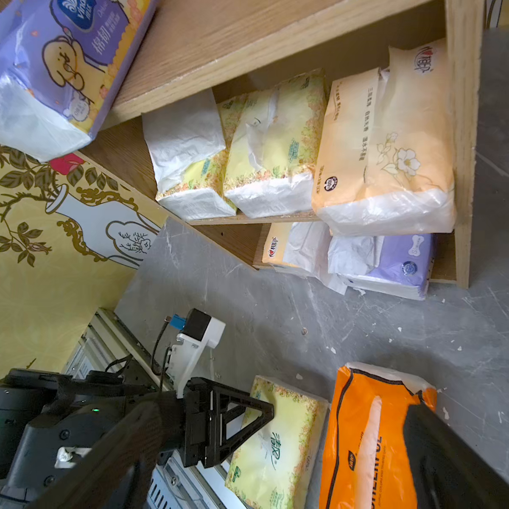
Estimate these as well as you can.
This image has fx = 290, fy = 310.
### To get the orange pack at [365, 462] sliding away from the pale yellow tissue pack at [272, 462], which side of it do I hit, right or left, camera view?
left

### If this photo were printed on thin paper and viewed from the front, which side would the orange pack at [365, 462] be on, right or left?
right

